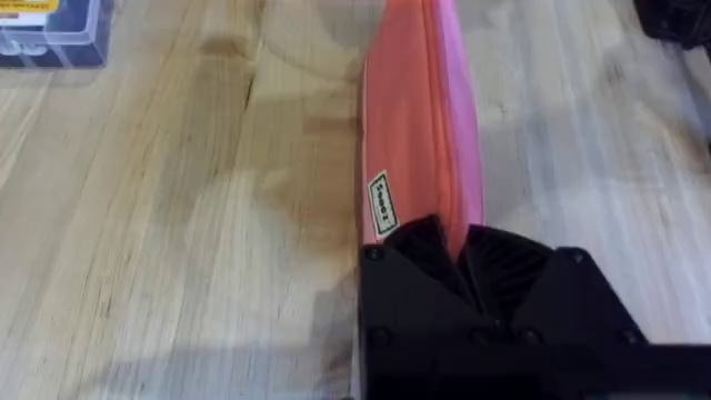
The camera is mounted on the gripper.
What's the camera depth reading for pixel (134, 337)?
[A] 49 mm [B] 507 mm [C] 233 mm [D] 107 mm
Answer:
C
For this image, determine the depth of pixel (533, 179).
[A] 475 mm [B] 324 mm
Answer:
B
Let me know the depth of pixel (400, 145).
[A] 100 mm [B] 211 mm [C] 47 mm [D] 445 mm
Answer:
B
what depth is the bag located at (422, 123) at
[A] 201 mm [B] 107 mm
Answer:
A
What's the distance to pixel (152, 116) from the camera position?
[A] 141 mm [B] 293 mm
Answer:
B
